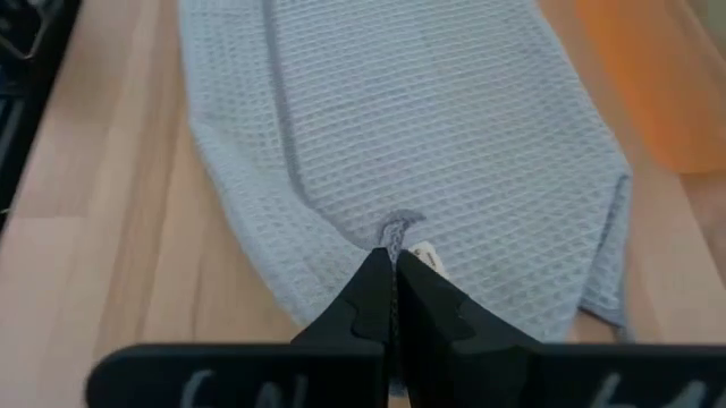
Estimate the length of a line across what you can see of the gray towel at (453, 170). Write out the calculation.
Physical size ≈ 25.4 cm
Edges: (209, 170), (627, 170)
Size in pixels = 627 - 209 = 418 px
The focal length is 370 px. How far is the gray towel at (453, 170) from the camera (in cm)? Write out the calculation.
Distance from the camera = focal length · physical size / size in pixels = 370 · 25.4 / 418 = 22.5 cm
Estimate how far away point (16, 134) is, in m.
0.237
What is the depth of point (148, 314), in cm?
20.2
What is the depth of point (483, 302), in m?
0.194
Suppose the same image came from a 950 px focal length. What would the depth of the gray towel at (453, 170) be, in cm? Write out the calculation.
Distance from the camera = focal length · physical size / size in pixels = 950 · 25.4 / 418 = 57.7 cm
